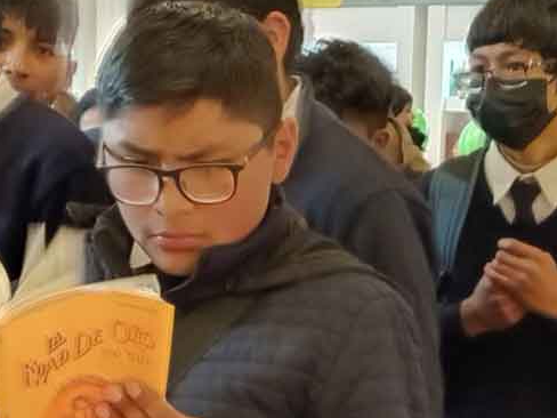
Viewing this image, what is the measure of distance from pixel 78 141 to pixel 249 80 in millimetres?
654

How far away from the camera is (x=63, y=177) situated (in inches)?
74.0

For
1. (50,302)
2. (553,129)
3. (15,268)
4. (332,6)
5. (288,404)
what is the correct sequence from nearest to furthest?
1. (50,302)
2. (288,404)
3. (15,268)
4. (553,129)
5. (332,6)

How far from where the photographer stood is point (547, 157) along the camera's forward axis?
2493 millimetres

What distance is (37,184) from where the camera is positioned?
6.15 feet

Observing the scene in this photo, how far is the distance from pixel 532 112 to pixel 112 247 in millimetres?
1295

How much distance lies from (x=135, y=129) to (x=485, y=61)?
1352 millimetres

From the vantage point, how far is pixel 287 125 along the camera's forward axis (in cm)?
145

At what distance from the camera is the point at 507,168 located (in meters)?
2.52

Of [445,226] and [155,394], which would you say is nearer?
[155,394]

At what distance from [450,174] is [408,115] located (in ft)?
4.62

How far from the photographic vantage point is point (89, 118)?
2.80 m

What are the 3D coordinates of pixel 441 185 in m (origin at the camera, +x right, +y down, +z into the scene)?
(0.33, -0.05, 2.62)

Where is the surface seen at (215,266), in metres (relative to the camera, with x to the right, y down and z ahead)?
(-0.06, 0.06, 1.30)

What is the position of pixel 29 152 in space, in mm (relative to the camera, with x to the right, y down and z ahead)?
(-375, -85, 1898)

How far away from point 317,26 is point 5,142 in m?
4.14

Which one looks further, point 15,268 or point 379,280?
point 15,268

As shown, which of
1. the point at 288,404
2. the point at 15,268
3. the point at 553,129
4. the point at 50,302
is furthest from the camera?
the point at 553,129

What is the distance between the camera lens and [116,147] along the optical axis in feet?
4.30

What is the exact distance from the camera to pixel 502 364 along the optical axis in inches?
95.8

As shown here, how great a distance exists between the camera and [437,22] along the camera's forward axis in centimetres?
636

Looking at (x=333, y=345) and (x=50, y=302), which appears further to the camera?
(x=333, y=345)

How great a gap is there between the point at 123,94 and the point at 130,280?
371 millimetres
